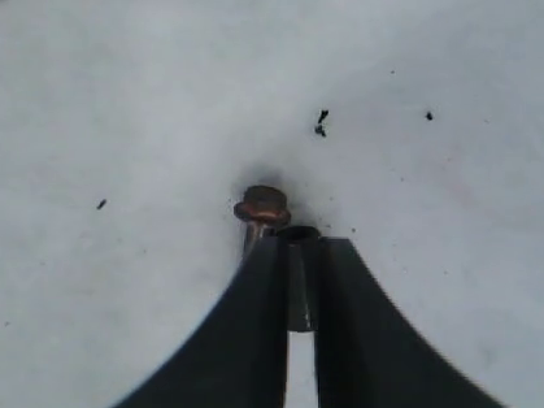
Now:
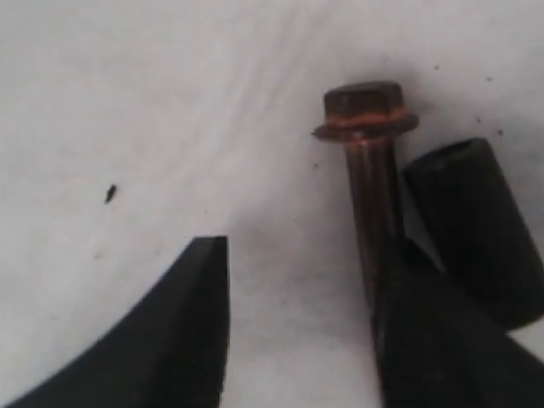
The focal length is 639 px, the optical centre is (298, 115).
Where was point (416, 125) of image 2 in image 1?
[290, 219]
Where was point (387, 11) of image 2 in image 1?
[290, 146]
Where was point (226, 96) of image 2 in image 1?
[187, 168]
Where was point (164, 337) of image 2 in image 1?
on the gripper
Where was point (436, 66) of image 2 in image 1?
[307, 183]
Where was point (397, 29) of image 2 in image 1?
[293, 158]
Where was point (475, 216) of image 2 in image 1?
[302, 274]
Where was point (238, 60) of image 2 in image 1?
[200, 149]
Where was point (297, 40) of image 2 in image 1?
[237, 148]
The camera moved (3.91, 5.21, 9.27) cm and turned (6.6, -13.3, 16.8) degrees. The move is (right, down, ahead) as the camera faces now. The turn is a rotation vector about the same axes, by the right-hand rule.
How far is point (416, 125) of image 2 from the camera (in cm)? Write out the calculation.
Same point in image 1: (290, 219)
Lens distortion: small
Corrected for the turn = (290, 219) rotated by (-6.6, 13.3, -16.8) degrees = (484, 275)
Disparity in y = 275 − 125 = 150 px
Pixels from centre = 275 − 115 = 160 px
Depth = (focal length × move down − pixels from centre × move ahead) ÷ disparity = (639 × 5.21 − 160 × 9.27) ÷ 150 = (3329.19 − 1483.2) ÷ 150 = 1845.99 ÷ 150 = 12.3 cm
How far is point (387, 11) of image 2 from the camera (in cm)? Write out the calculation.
Same point in image 1: (290, 146)
Lens distortion: small
Corrected for the turn = (290, 146) rotated by (-6.6, 13.3, -16.8) degrees = (460, 200)
Disparity in y = 200 − 11 = 189 px
Pixels from centre = 200 − 115 = 85 px
Depth = (focal length × move down − pixels from centre × move ahead) ÷ disparity = (639 × 5.21 − 85 × 9.27) ÷ 189 = (3329.19 − 787.95) ÷ 189 = 2541.24 ÷ 189 = 13.4 cm
